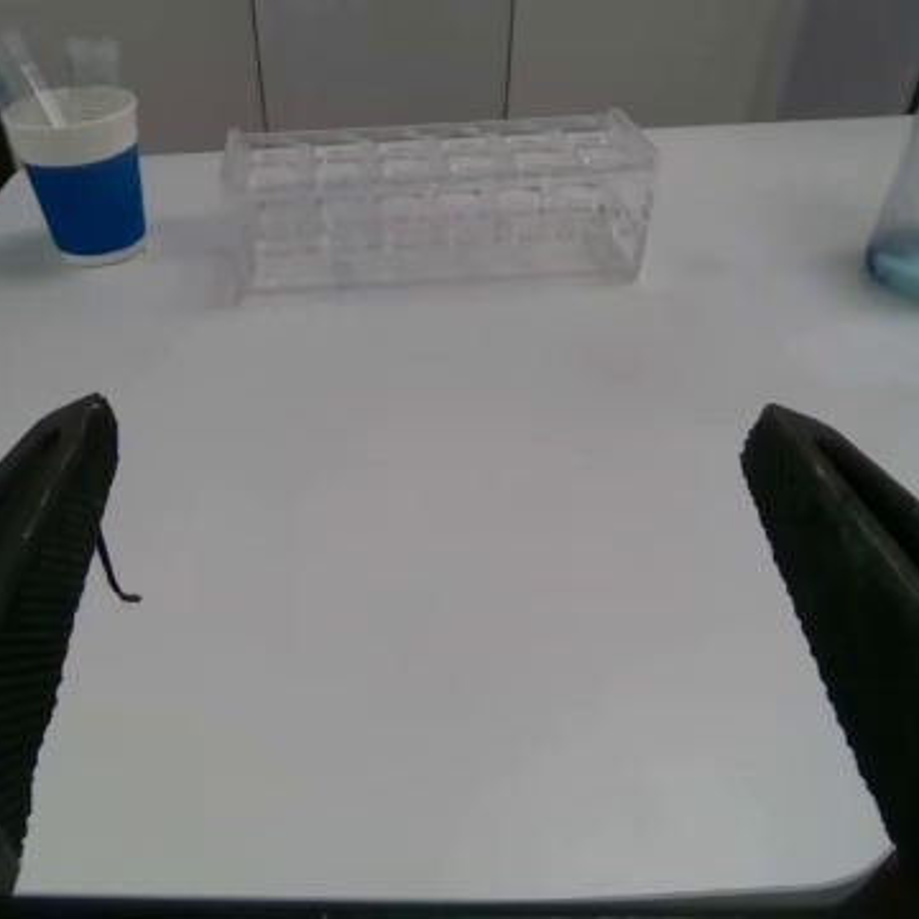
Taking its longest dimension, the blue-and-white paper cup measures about 4.1 in.
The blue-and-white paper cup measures 2.5 in across.
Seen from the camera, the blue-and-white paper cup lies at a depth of 18.6 in.
